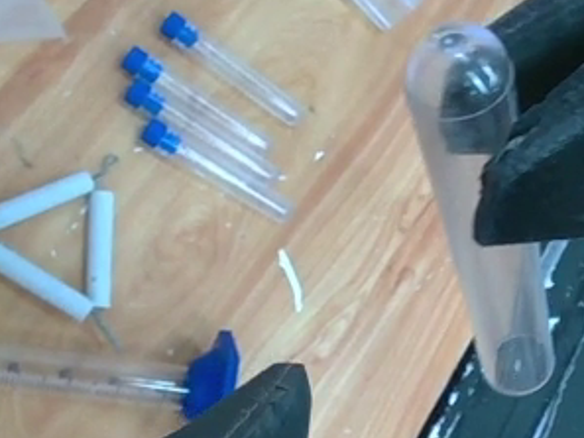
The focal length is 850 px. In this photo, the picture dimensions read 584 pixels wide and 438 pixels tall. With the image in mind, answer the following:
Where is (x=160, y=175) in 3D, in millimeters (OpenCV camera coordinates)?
(-62, -20, 440)

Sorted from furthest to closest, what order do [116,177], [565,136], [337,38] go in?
[337,38]
[116,177]
[565,136]

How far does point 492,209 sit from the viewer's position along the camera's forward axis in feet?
0.327

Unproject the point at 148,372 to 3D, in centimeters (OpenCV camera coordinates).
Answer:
(-6.5, 7.2, 41.3)

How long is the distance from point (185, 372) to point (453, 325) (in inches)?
6.45

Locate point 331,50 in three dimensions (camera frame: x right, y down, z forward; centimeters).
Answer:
(2.4, -9.5, 49.2)

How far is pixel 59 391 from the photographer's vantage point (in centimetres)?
40.2

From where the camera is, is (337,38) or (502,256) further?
(337,38)

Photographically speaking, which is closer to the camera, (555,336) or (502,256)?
(502,256)

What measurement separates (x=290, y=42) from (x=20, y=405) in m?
0.232

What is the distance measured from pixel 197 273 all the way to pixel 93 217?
5.6 cm

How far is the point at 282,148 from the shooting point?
46.8cm

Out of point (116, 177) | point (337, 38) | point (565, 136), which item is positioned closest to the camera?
point (565, 136)

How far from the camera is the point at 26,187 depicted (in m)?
0.414

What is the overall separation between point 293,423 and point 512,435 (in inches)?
15.35

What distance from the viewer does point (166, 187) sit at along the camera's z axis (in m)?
0.440

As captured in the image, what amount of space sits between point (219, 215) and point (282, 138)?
5.7 cm

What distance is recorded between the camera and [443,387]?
18.86 inches

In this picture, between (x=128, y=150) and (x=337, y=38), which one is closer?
(x=128, y=150)

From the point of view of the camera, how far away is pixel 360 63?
0.498 m

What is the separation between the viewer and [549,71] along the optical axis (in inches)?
4.04

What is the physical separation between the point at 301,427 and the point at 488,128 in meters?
0.066

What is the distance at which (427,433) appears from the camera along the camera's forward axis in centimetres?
47.2
